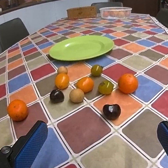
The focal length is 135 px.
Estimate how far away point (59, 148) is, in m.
0.17
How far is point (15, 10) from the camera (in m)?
1.08
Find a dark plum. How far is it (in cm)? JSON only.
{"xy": [111, 111], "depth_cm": 20.3}
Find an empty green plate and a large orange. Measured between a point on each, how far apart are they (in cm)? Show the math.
Empty green plate: at (80, 48), depth ~ 46.1 cm
Large orange: at (18, 109), depth ~ 19.9 cm
Offset across the image ~ 18.3 cm
Depth offset = 46.1 - 19.9 = 26.2 cm
Straight-line distance = sqrt(offset across the image**2 + depth offset**2) = sqrt(18.3**2 + 26.2**2) = 32.0 cm
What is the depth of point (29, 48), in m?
0.55
